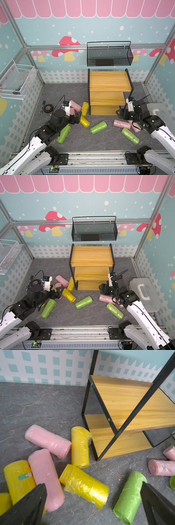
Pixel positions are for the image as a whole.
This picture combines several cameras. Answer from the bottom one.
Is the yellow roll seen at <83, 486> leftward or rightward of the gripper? left
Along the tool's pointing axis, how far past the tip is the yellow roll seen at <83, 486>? 10.6cm
